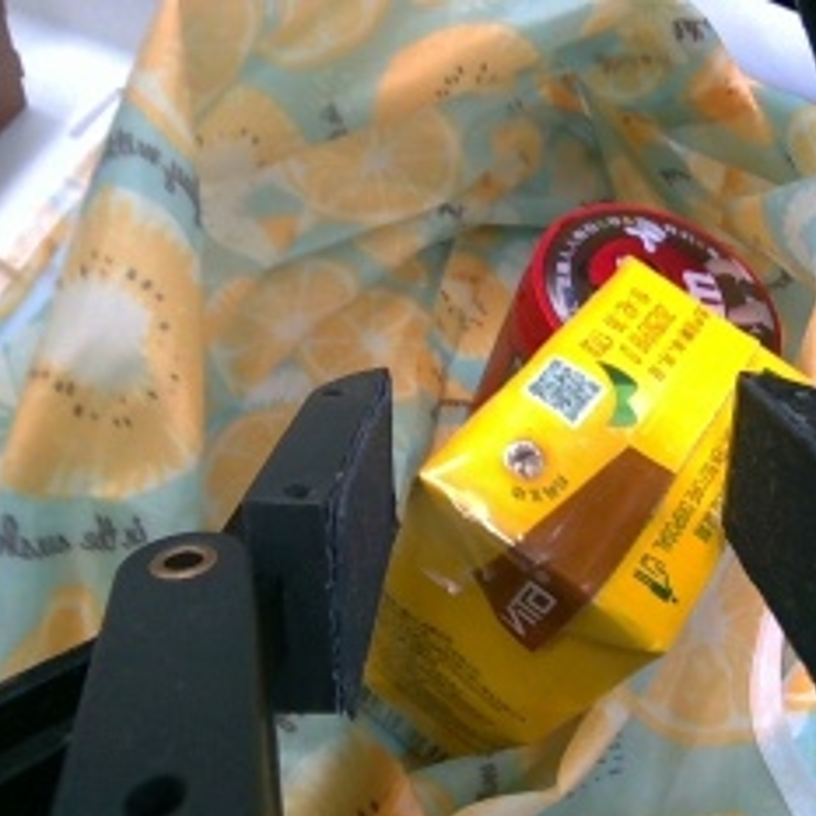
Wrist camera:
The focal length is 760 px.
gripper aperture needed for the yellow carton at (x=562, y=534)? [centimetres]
3.9 cm
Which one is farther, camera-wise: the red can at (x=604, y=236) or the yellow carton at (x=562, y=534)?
the red can
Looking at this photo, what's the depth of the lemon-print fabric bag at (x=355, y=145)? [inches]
7.7 in
